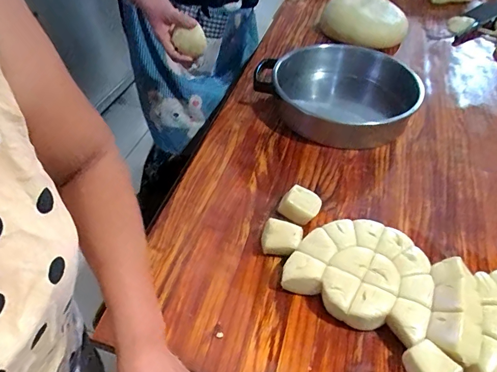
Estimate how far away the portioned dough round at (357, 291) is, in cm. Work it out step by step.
Opposite edges: (286, 260), (431, 316)
Actual span ≈ 23.6 cm
Span in the image = √((431 - 286)² + (316 - 260)²) = 155 px
Focal length ≈ 400 px
Depth = focal length · actual span / span in the image = 400 · 23.6 / 155 = 60.9 cm
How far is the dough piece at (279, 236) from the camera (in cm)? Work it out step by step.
Opposite edges: (261, 236), (302, 236)
Actual span ≈ 6.7 cm
Span in the image = 302 - 261 = 41 px
Depth = focal length · actual span / span in the image = 400 · 6.7 / 41 = 65.4 cm
